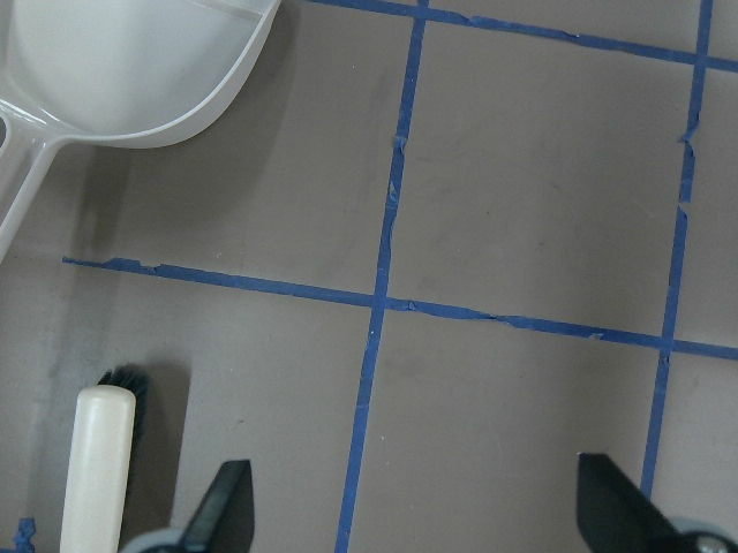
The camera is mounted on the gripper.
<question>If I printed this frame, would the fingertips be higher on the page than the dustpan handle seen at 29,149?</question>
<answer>No.</answer>
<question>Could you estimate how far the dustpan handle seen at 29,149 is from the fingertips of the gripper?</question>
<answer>Approximately 34.7 centimeters.</answer>
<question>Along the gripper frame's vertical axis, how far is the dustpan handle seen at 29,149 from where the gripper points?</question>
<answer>Up: 12.1 centimeters.</answer>
